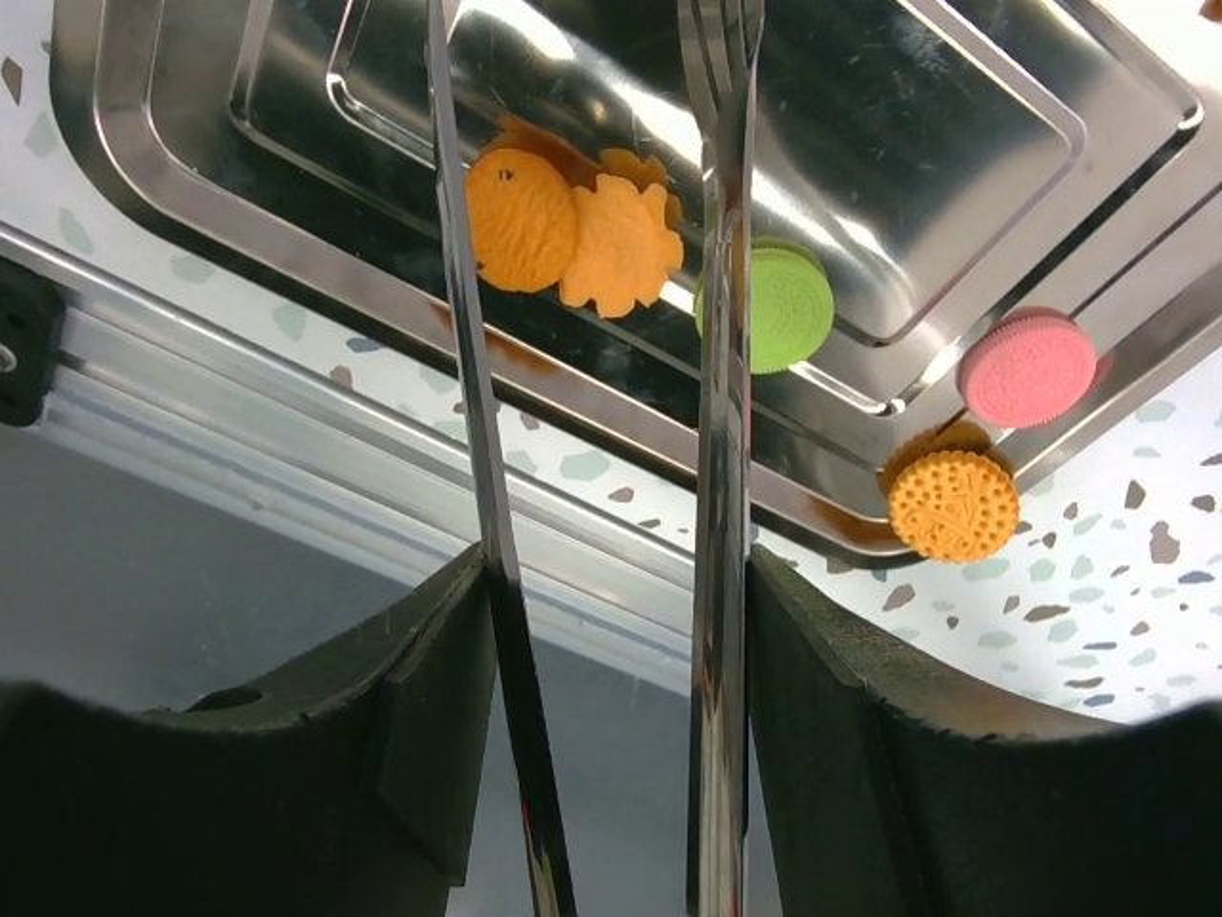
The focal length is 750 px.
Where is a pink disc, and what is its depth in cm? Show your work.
Position in the image: (1028, 371)
Edges: (981, 417), (1074, 324)
Size in pixels = √((1074 − 981)² + (417 − 324)²) = 132 px
True size ≈ 4.3 cm
Depth = focal length × true size ÷ size in pixels = 750 × 4.3 ÷ 132 = 24.4 cm
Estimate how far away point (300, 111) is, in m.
0.219
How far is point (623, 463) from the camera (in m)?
0.307
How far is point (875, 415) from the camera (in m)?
0.287
